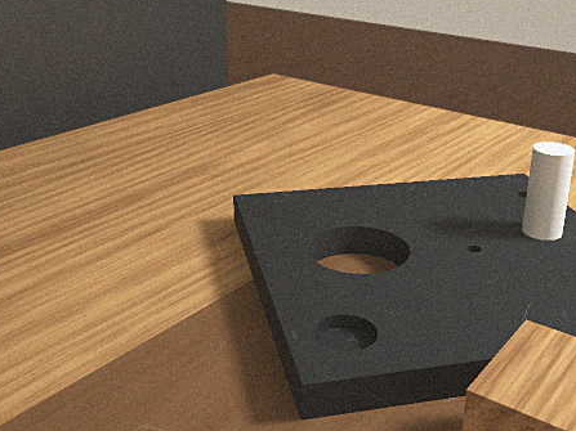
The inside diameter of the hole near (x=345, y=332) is 2.7 centimetres.
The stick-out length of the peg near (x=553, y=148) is 4.7 centimetres.
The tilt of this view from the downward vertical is 65°.
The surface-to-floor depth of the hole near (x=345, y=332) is 0.6 centimetres.
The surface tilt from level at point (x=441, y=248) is 0°.
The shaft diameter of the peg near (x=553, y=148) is 2.1 centimetres.
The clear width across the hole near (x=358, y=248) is 5.2 centimetres.
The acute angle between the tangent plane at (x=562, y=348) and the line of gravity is 90°.
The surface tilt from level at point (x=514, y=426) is 90°.
